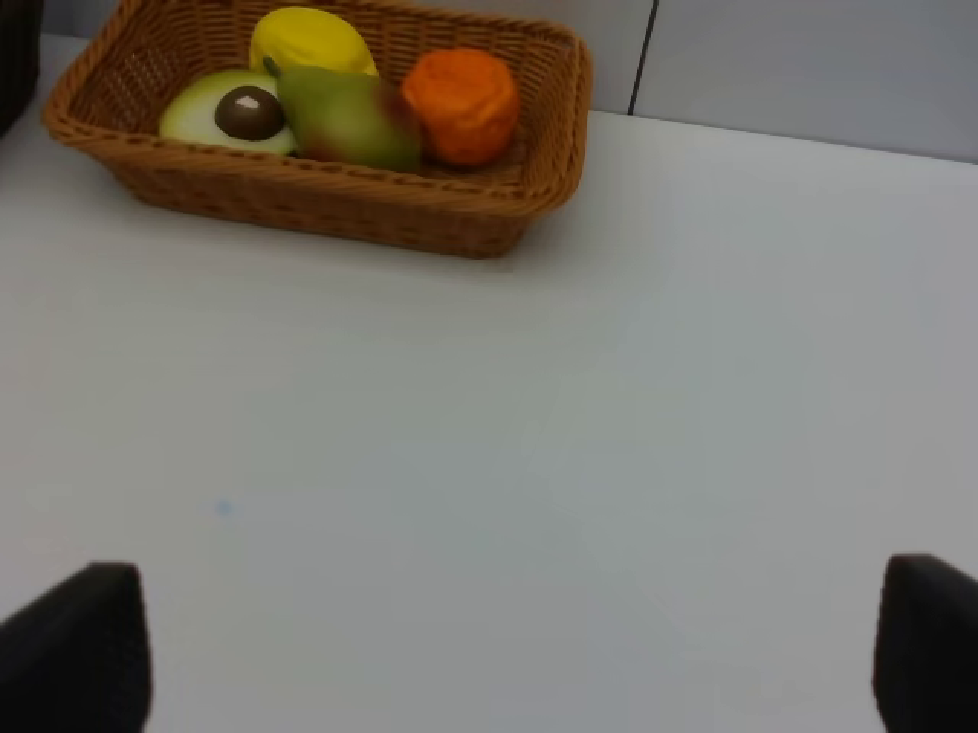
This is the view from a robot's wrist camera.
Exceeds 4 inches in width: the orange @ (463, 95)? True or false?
false
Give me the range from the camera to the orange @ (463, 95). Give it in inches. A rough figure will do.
22 inches
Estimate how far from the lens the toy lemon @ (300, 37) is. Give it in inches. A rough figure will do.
22 inches
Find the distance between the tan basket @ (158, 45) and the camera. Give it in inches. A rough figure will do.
24 inches
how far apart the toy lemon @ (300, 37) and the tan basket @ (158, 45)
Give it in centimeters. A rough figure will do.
11 centimeters
